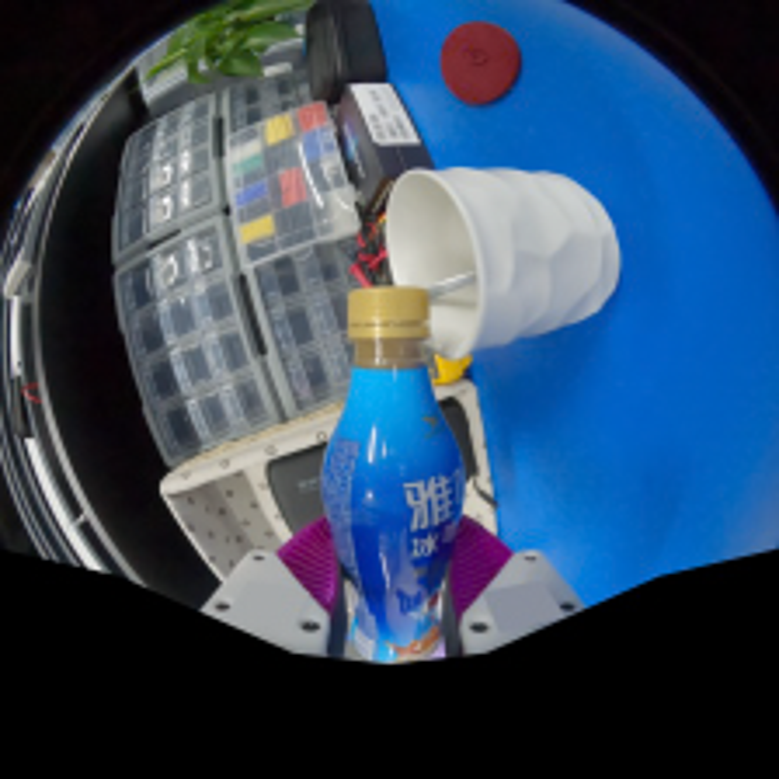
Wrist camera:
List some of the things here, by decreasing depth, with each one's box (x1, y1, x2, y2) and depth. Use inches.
1. clear plastic organizer box: [247, 240, 358, 417], 13.0 in
2. clear plastic organizer box: [115, 216, 282, 466], 12.0 in
3. yellow plastic object: [431, 355, 473, 386], 10.9 in
4. yellow plastic object: [240, 216, 275, 243], 10.3 in
5. clear plastic organizer box: [226, 101, 358, 271], 9.9 in
6. white cup: [386, 167, 619, 358], 3.4 in

